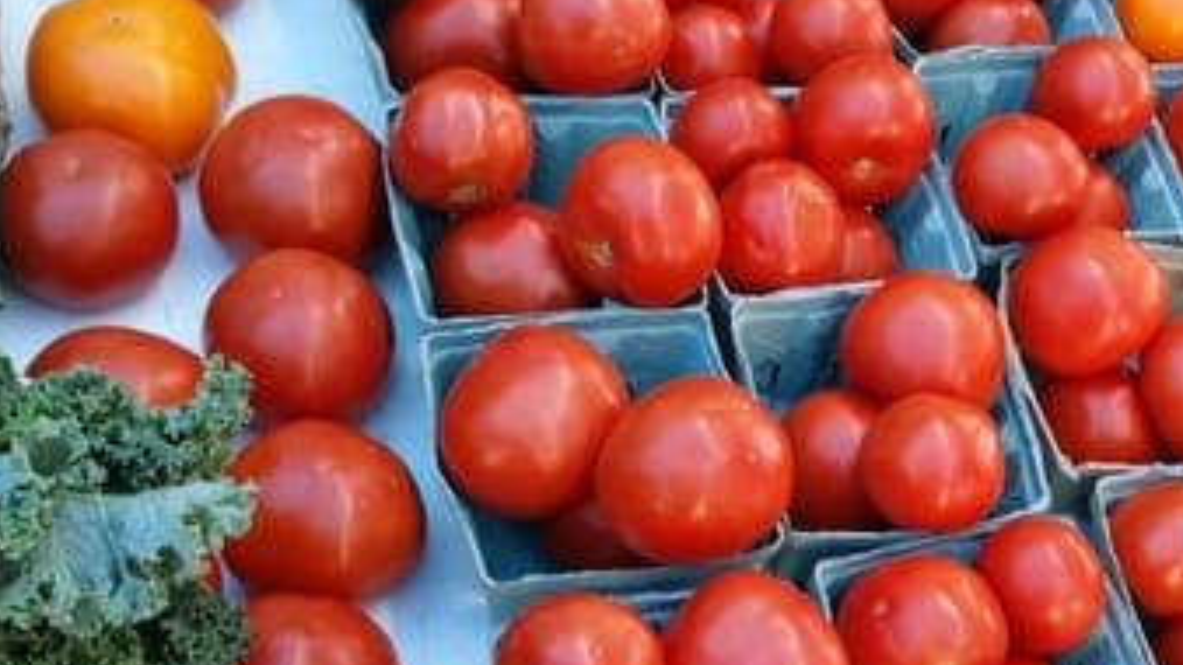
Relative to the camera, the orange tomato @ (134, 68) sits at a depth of 1085 mm.
